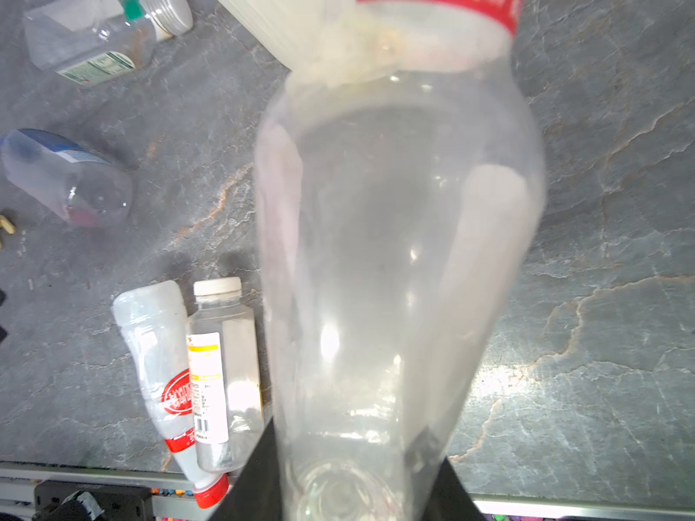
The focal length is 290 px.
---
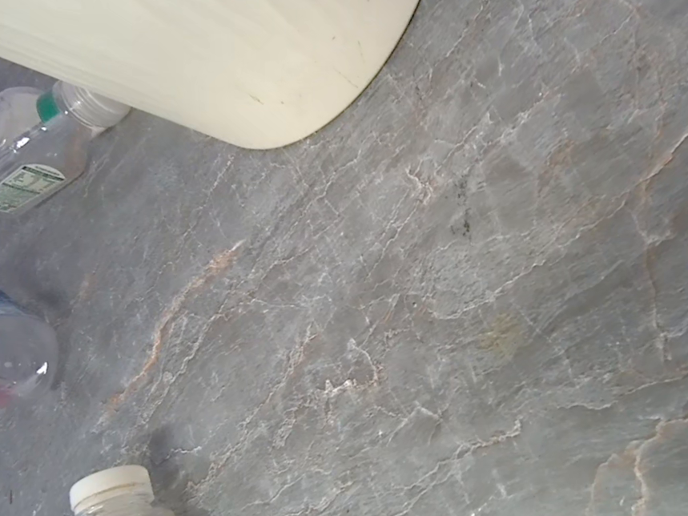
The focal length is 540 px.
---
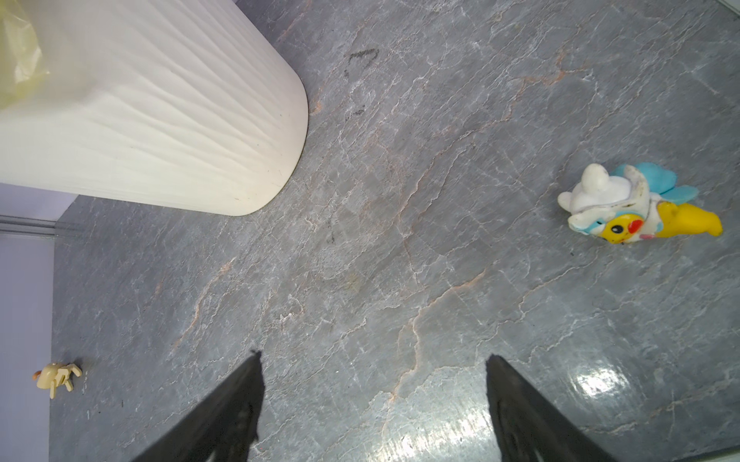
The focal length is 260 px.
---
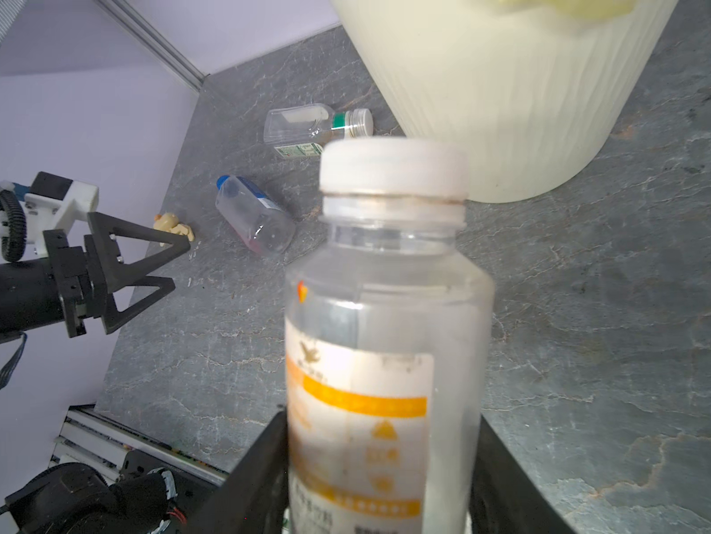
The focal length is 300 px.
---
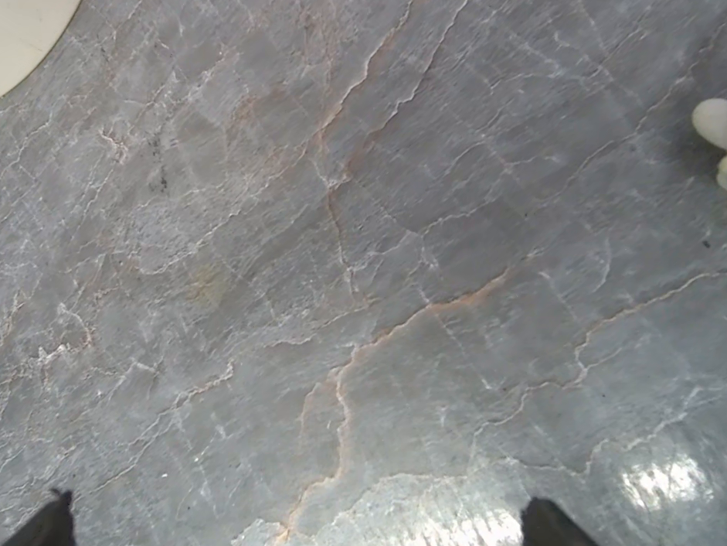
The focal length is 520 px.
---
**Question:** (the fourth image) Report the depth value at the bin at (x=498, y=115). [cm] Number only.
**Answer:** 19.7

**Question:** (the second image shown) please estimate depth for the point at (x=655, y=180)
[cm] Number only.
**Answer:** 19.2

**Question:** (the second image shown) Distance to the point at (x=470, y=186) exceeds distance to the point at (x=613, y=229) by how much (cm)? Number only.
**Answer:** 5.2

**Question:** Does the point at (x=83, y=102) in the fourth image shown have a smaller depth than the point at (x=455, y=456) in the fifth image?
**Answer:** No.

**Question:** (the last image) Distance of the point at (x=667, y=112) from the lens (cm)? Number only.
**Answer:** 19.4

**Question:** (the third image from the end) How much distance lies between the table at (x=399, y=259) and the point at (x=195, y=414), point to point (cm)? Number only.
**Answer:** 20.2

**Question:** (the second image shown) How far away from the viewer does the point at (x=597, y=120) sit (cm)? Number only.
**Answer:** 21.4

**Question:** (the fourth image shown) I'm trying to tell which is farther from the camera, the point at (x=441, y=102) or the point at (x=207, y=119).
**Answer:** point at (x=207, y=119)

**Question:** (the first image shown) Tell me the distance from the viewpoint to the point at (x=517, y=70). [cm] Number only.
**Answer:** 21.9

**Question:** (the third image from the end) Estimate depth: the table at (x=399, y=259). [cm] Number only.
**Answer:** 25.5

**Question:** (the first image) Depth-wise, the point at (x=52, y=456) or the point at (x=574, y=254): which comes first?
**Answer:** point at (x=574, y=254)

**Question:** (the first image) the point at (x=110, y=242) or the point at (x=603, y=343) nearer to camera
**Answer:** point at (x=603, y=343)

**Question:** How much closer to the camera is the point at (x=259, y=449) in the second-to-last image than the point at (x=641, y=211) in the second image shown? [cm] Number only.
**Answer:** 11.4

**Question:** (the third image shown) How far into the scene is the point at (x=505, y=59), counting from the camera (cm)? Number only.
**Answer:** 24.2

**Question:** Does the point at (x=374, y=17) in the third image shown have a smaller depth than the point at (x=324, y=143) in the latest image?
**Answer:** No.

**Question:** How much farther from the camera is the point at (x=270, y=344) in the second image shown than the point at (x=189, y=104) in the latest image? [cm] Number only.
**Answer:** 9.0

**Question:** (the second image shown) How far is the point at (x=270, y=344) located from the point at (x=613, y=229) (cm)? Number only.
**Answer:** 20.3

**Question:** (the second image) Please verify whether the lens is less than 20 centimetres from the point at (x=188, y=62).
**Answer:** No.

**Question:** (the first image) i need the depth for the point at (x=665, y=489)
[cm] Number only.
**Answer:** 20.3

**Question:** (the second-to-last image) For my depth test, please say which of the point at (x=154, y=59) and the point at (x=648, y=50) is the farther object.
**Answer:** point at (x=154, y=59)

